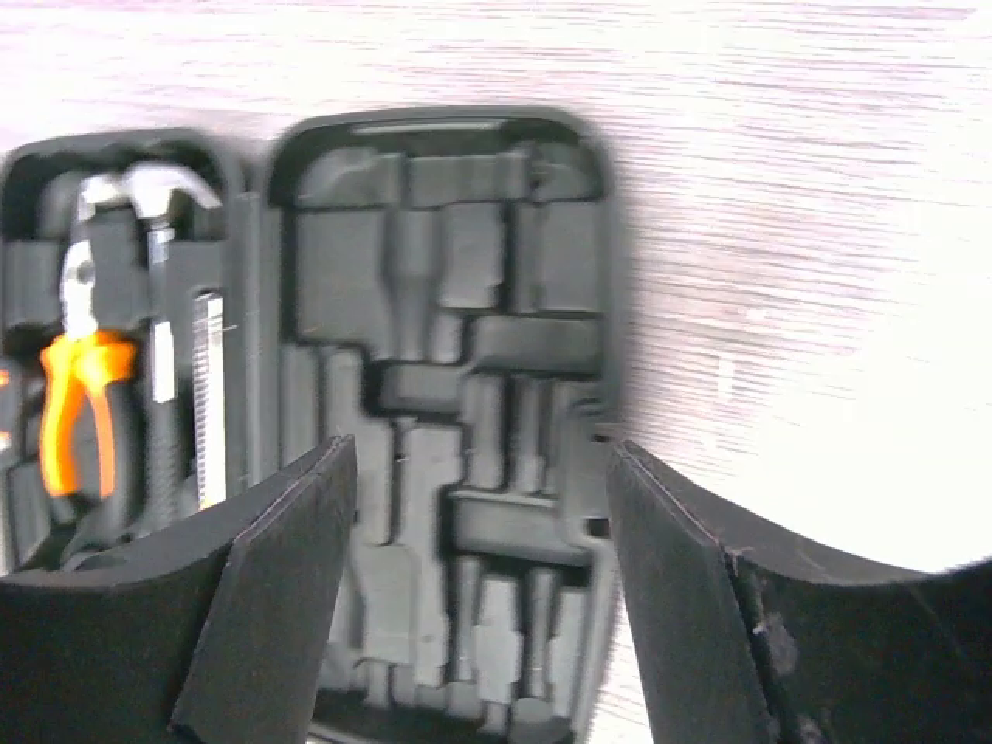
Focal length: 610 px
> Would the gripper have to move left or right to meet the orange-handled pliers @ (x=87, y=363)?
Left.
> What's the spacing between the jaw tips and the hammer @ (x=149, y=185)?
9 inches.
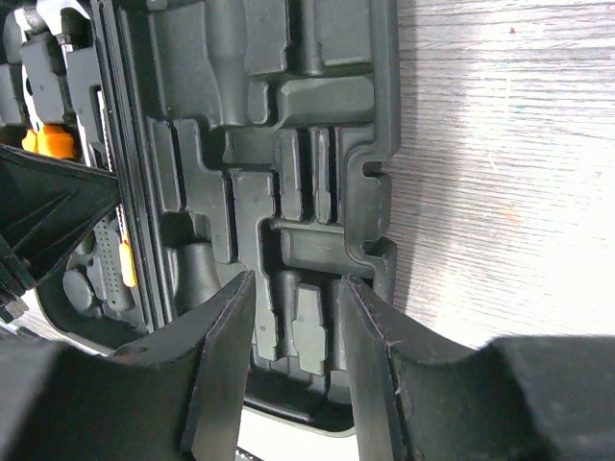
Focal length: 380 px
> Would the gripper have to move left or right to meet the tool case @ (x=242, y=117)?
Left.
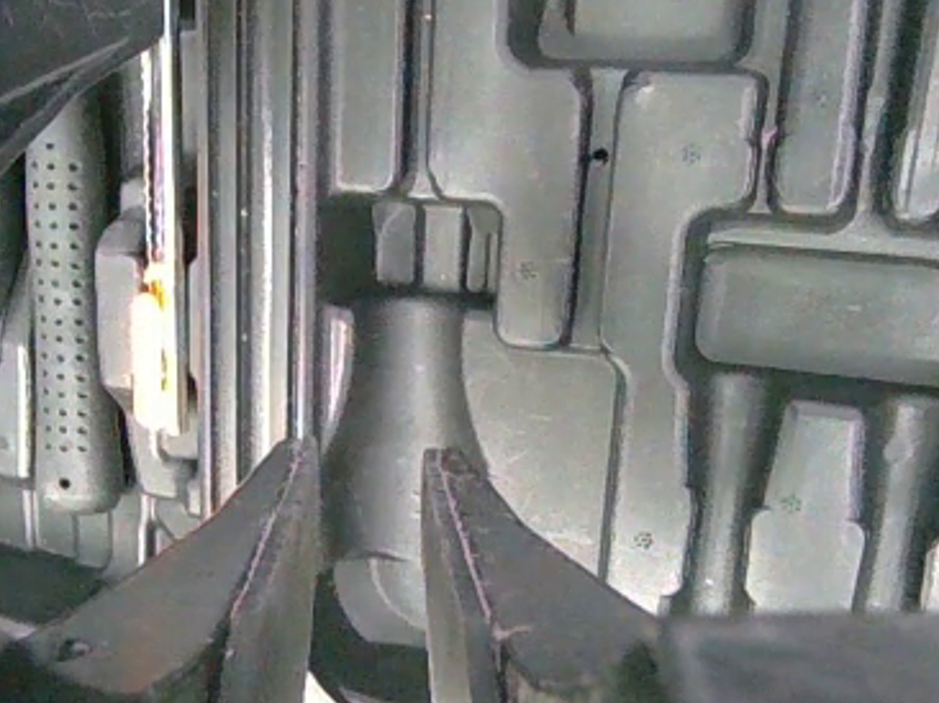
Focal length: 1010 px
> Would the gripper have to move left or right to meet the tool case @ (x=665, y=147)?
Right.
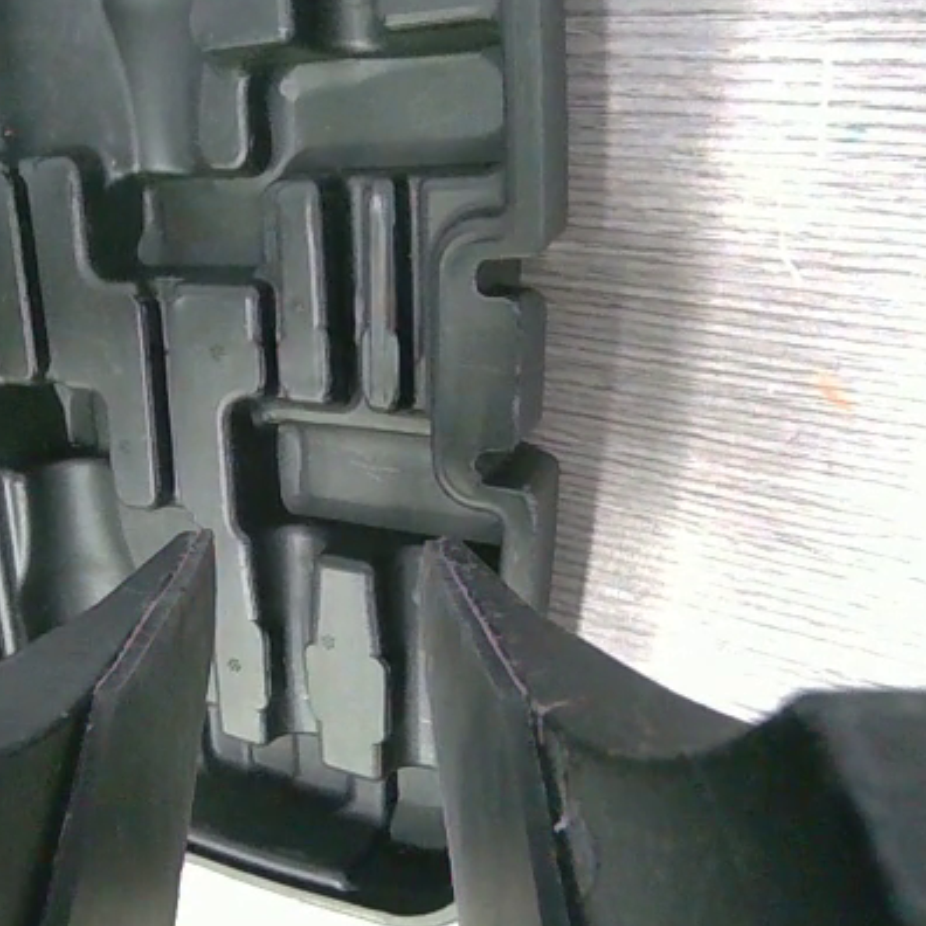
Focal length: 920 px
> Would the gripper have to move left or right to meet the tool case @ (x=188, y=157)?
Left.
